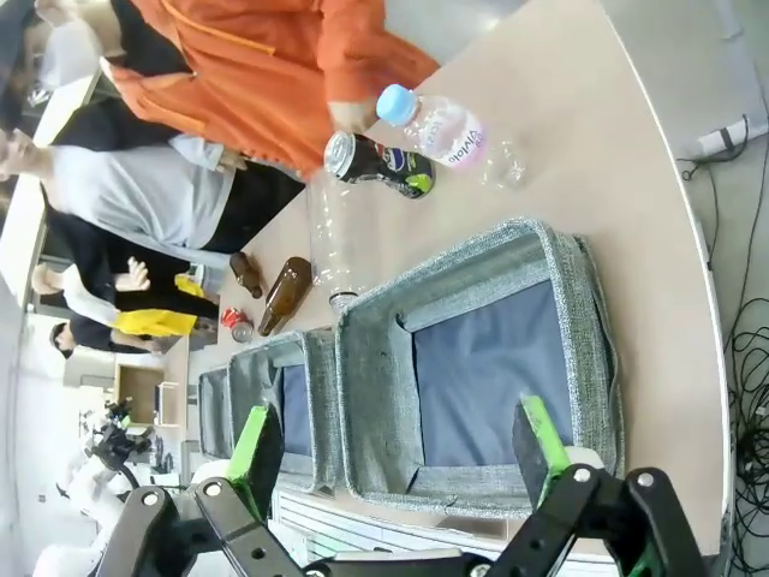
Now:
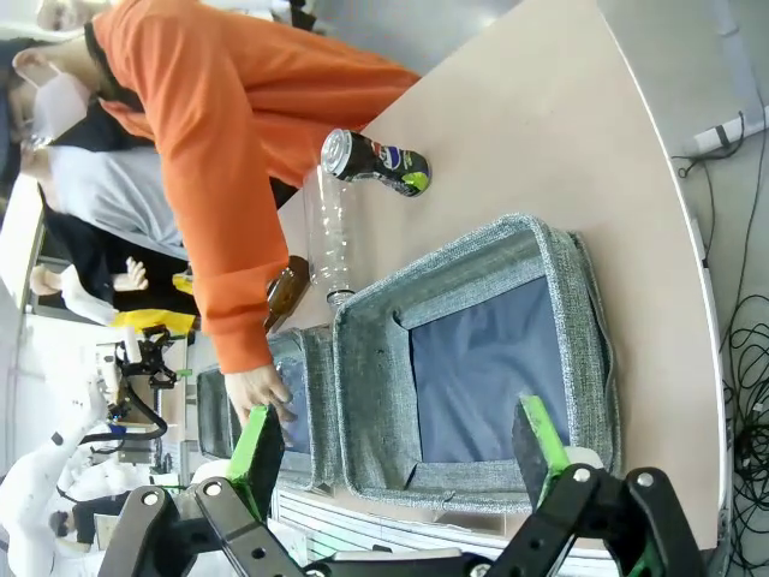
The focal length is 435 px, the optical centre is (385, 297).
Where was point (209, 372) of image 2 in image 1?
[211, 372]
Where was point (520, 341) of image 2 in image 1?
[524, 345]
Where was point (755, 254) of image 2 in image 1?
[758, 257]
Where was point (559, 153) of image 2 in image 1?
[564, 155]
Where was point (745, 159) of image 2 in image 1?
[749, 161]
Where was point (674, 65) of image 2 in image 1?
[678, 67]
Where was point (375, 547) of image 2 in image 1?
[376, 549]
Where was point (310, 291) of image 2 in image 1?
[312, 293]
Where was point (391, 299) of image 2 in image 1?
[394, 302]
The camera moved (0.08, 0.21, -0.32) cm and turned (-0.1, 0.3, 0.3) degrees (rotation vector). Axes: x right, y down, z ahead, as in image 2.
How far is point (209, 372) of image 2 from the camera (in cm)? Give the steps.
Same point in image 1: (211, 372)
Lens distortion: too large to triangulate
Estimated depth ~ 101.3 cm
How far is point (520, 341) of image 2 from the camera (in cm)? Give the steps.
Same point in image 1: (524, 345)
Lens distortion: small
Without the rotation = (524, 345) rotated by (0.1, -0.3, -0.3) degrees = (522, 343)
Disparity in x = 522 - 520 = 2 px, too small to triangulate
Estimated depth ~ 39.2 cm
